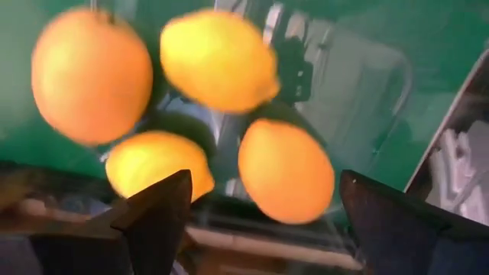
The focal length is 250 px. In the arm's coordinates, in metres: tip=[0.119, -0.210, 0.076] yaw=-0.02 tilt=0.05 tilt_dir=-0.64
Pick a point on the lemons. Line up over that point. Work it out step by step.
Lemons: at (286, 168)
Where the gripper would land: (261, 148)
Gap right in the image ≈ 0.015 m
Gap up in the image ≈ -0.012 m
Image right, in the arm's axes = (cos(yaw), sin(yaw)) = (cos(-0.02), sin(-0.02)) = (1.000, -0.020)
Image up, in the arm's axes = (-sin(yaw), cos(yaw)) = (0.020, 1.000)
Move = gap right × image right + gap up × image up = 0.015 × (1.000, -0.020) + (-0.012) × (0.020, 1.000) = (0.015, -0.012) m
Goal = tip + move = (0.119, -0.210) + (0.015, -0.012) = (0.134, -0.222) m
Length of the move = √(0.015² + (-0.012)²) = 0.019 m
Already lined up (within 0.02 m)? 0.019 < 0.02, so yes
